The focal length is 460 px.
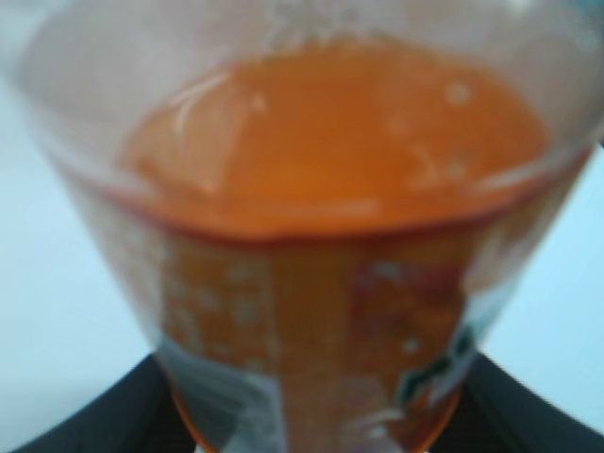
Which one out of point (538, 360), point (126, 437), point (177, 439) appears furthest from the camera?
point (538, 360)

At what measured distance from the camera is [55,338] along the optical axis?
192mm

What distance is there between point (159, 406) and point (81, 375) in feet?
0.406

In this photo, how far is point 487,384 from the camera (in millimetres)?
84

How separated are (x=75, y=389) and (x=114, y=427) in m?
0.126

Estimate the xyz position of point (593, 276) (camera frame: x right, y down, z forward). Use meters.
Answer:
(0.130, 0.029, 0.210)

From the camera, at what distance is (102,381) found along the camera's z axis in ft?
0.592

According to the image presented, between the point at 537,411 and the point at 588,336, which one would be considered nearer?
the point at 537,411

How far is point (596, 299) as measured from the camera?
0.202 metres

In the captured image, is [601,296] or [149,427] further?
[601,296]

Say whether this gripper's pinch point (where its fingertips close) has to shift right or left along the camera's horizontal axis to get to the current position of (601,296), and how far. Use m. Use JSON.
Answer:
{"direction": "right", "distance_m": 0.128}

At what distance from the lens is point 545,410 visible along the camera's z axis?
7.7cm

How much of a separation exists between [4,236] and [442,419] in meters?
0.219

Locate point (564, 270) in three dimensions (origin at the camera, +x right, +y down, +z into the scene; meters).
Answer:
(0.119, 0.027, 0.212)

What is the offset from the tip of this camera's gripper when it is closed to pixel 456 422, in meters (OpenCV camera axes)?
(0.028, 0.009, -0.030)

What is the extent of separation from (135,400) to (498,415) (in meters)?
0.060

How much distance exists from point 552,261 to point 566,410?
69 mm

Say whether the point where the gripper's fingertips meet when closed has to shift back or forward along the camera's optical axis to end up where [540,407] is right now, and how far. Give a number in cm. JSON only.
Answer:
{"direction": "back", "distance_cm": 4.3}

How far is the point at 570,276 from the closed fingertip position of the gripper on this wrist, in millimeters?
148

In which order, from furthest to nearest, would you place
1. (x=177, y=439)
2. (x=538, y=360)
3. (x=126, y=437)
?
(x=538, y=360)
(x=177, y=439)
(x=126, y=437)

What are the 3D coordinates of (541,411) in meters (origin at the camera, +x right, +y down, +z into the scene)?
(0.039, 0.033, 0.077)

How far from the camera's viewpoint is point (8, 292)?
0.680 feet

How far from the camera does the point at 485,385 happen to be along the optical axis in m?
0.084

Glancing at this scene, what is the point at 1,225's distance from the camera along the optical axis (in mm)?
232

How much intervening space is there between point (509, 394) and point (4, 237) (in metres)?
0.232

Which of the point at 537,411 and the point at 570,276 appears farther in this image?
the point at 570,276

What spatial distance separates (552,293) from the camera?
0.204 metres
